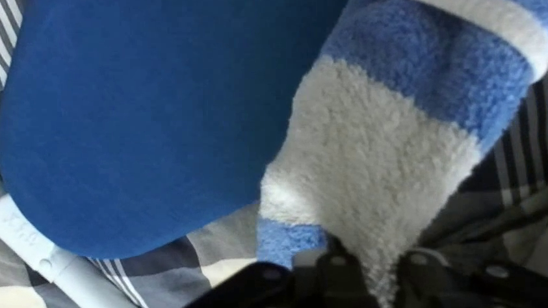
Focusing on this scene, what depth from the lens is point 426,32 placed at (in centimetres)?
15.7

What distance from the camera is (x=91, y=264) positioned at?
364 mm

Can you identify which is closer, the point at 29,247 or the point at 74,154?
the point at 74,154

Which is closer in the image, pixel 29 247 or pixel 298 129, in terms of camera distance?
pixel 298 129

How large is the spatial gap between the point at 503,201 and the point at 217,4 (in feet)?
0.661

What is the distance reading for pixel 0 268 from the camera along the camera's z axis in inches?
14.55

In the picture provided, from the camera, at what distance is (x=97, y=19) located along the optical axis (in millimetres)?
261

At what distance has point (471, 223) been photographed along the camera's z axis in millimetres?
294

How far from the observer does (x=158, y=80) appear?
0.865ft

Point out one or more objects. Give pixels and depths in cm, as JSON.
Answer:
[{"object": "towel", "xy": [379, 133], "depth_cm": 16.2}]

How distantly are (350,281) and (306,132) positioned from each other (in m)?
0.071

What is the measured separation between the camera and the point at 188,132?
269mm

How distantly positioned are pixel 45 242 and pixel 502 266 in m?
0.318

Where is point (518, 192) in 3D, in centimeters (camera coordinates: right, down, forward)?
(14.5, 2.3, 28.5)

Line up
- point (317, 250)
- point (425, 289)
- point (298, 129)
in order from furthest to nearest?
point (298, 129) → point (317, 250) → point (425, 289)

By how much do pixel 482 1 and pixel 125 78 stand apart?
18.8 cm

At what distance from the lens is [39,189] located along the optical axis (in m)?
0.298

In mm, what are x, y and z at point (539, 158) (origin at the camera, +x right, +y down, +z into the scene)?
(153, 3, 278)
